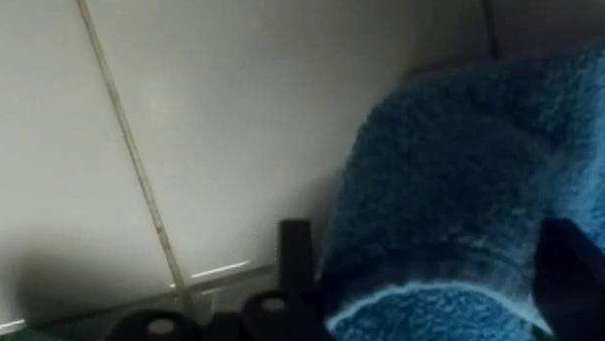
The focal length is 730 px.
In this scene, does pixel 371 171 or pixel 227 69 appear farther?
pixel 227 69

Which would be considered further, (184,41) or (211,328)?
(184,41)

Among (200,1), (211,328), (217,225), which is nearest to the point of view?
(211,328)

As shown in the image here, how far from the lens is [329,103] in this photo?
0.216m

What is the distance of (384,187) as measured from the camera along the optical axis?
0.545 feet

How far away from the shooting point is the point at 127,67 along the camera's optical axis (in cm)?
20.9

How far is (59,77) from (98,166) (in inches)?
1.12

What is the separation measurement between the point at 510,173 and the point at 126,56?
0.112 m

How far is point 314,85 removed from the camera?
0.214 meters

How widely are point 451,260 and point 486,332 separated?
0.164 ft

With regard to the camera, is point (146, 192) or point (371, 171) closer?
point (371, 171)

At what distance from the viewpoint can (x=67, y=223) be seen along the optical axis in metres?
0.224

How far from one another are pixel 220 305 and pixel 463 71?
0.109 metres

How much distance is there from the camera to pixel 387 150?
173mm

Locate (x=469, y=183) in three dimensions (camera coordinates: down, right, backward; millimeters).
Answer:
(3, 37, -161)

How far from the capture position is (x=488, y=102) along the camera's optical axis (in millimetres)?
177

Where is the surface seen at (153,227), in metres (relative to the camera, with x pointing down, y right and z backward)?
(0.018, -0.046, -0.226)

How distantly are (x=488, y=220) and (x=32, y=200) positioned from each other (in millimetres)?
138

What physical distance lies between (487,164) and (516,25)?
0.065 meters

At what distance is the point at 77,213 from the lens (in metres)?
0.223

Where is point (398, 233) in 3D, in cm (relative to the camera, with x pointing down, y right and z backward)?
(1.4, 2.1, -15.8)

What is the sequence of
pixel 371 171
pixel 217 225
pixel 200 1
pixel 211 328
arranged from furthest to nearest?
pixel 217 225 > pixel 200 1 > pixel 371 171 > pixel 211 328

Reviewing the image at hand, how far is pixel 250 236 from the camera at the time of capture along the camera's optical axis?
0.228 metres
